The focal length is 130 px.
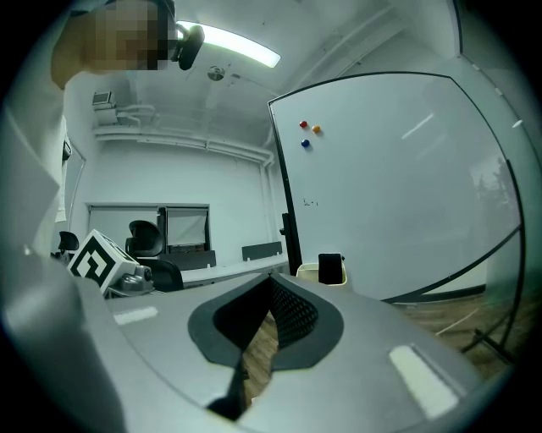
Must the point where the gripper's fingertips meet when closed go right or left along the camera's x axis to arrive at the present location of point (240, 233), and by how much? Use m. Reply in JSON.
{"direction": "left", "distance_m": 0.564}

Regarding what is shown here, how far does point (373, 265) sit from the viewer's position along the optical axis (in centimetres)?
28.6

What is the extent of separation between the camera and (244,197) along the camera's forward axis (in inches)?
95.59

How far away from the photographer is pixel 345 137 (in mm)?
361

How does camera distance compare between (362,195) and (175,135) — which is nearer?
(362,195)

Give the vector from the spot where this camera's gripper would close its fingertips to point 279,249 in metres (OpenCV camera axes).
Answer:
(0.159, 0.621, 2.200)

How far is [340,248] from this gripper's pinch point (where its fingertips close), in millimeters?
308

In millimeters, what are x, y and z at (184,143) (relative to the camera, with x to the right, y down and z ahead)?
(-1464, -1177, 1743)

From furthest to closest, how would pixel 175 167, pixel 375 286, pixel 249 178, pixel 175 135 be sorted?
pixel 249 178
pixel 175 167
pixel 175 135
pixel 375 286

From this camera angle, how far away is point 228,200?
7.403ft

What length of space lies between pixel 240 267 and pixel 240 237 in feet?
2.315

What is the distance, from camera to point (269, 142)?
2.512m

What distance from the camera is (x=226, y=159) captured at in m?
2.358

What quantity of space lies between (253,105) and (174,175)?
6.300 feet

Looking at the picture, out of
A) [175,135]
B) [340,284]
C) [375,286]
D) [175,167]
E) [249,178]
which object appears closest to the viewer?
[340,284]

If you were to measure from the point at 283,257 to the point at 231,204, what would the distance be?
4.308 feet

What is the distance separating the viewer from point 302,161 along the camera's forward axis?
0.416 meters

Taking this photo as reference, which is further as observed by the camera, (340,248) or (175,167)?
(175,167)

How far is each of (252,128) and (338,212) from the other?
2942mm

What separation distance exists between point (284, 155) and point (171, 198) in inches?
83.46

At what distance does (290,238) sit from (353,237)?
0.614ft

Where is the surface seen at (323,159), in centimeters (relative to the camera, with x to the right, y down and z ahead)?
(17.2, -17.8, 38.6)

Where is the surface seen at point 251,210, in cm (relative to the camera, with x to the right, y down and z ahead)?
(-39.8, -6.4, 245.5)

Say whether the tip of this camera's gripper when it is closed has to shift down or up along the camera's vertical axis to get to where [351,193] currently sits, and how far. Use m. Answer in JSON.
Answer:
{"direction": "up", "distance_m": 0.113}

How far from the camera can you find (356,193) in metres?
0.333

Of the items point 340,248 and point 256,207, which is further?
point 256,207

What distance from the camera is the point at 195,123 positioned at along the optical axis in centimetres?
198.0
